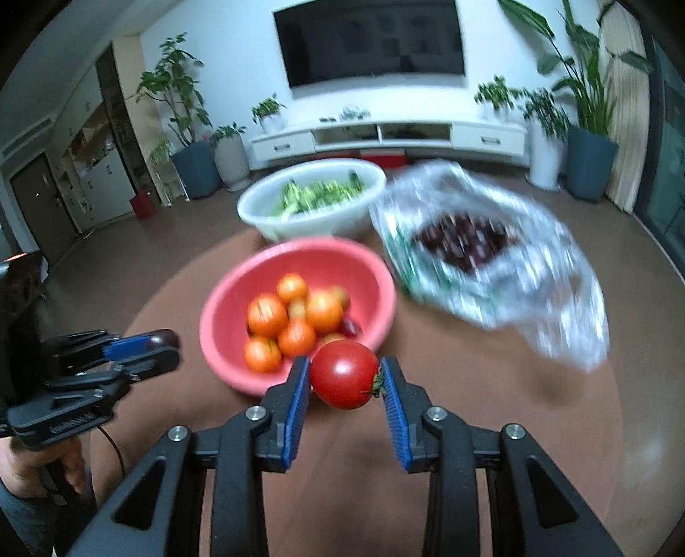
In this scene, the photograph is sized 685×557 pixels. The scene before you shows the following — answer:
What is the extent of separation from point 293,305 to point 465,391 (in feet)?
0.654

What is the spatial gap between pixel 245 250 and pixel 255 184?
1.981 meters

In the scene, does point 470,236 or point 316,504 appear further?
point 470,236

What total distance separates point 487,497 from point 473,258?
0.242 m

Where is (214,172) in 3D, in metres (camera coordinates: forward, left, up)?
(2.157, 1.193, 1.012)

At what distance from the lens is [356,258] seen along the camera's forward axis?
0.950ft

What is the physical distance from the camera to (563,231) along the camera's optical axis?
206mm

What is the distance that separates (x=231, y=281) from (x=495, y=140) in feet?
6.131

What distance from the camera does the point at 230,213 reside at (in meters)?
1.836

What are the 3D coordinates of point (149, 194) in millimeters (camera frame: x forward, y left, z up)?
(2435, 2258, 1032)

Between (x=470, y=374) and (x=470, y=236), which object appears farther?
(x=470, y=236)

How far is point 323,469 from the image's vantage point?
0.577ft

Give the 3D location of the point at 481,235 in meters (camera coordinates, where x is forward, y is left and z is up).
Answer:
(0.311, -0.180, 0.058)

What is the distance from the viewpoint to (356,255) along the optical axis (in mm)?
291

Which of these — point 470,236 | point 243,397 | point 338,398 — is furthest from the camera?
point 470,236

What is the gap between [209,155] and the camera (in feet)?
6.634

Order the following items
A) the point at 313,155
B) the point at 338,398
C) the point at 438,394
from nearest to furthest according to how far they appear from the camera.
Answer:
the point at 338,398, the point at 438,394, the point at 313,155

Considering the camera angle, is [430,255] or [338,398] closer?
[338,398]

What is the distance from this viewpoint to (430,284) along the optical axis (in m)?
0.257

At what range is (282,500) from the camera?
0.156 m

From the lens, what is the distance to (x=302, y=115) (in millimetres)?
1919

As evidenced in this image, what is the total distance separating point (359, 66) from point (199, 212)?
175.9cm

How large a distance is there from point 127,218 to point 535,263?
4.080m
